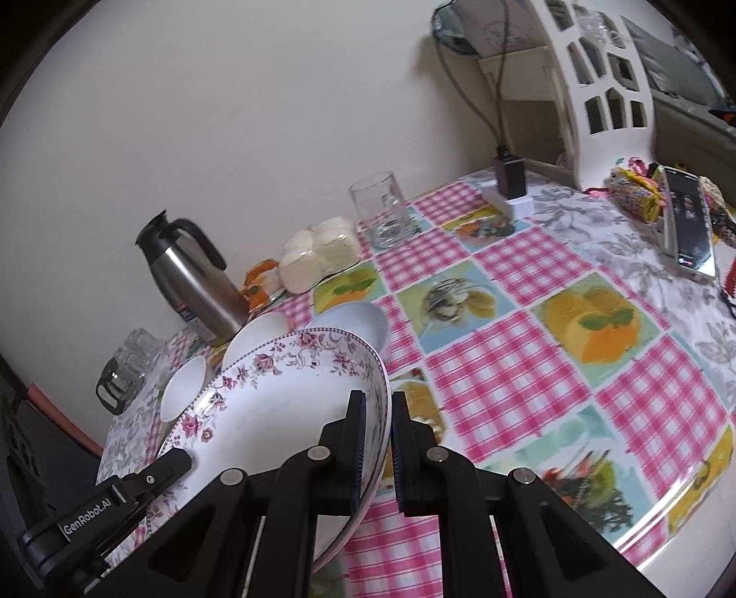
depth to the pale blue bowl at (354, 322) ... 318 millimeters.
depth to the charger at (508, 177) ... 352 millimeters.
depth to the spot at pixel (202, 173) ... 477 millimeters.
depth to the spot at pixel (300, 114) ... 460 millimeters.
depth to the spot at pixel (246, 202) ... 542 millimeters.
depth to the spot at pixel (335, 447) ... 86 millimeters.
